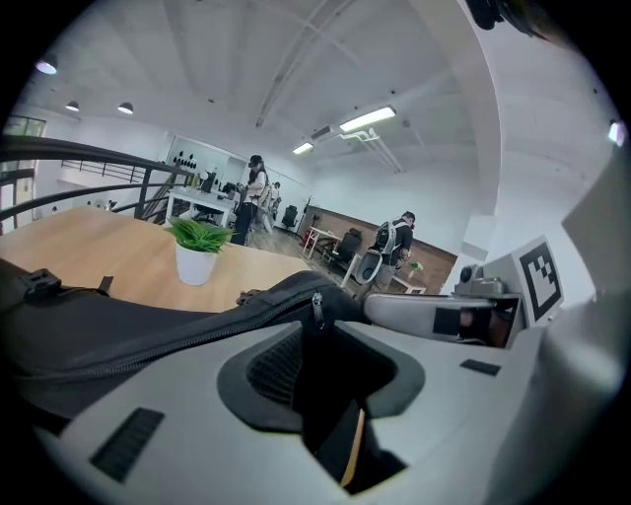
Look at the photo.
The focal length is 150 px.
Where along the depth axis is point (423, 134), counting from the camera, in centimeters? Approx. 182.0 centimeters.
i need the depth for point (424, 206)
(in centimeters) Approx. 236.1 centimeters.
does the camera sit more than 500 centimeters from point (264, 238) No.
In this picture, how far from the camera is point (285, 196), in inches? Approx. 205.3 inches.
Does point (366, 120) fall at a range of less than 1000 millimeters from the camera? No.
